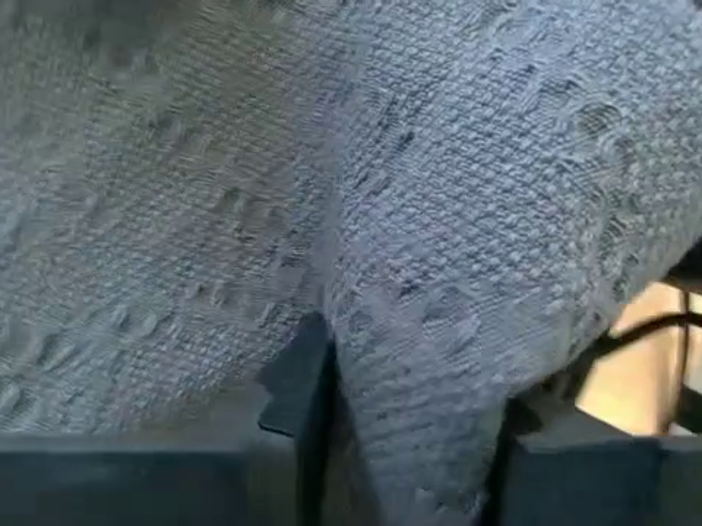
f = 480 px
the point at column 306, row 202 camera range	11 centimetres
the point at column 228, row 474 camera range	3 centimetres
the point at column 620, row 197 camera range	7 centimetres
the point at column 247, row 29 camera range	10 centimetres
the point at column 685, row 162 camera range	7 centimetres
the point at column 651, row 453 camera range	4 centimetres
